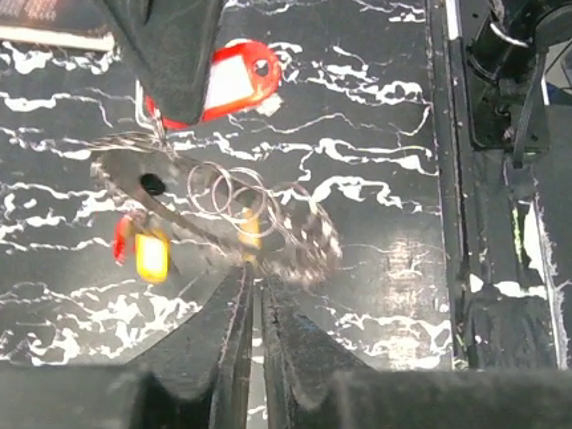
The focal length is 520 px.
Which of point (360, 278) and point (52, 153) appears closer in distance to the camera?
point (360, 278)

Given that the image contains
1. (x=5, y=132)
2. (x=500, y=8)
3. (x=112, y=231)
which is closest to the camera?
(x=500, y=8)

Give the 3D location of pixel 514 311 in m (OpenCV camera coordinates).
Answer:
(0.189, 0.080, 0.438)

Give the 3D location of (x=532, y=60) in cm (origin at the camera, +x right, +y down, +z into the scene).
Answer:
(22.3, -13.9, 48.0)

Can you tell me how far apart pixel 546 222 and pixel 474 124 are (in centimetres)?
10.9

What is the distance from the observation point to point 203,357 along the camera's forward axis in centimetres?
8.4

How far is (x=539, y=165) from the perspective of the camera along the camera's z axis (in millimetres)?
483

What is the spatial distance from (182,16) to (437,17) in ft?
1.473

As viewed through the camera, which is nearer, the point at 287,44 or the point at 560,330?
the point at 560,330

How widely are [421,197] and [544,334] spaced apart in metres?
0.150

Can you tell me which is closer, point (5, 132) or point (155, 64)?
point (155, 64)

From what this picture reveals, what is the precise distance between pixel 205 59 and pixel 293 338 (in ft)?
0.350

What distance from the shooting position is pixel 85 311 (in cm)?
43.5

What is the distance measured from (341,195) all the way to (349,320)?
11.2 cm

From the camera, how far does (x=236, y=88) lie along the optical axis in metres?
0.183

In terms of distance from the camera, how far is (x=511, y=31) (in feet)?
1.375

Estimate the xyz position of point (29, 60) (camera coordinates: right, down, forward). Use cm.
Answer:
(-26.9, -16.2, 52.9)

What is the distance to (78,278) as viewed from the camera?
44.5 centimetres

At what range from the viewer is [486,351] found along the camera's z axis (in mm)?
428

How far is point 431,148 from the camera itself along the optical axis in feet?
1.613

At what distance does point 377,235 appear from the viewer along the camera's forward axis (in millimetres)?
460

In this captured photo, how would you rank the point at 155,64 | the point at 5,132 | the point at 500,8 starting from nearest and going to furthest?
the point at 155,64, the point at 500,8, the point at 5,132

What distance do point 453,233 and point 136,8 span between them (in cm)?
36.8
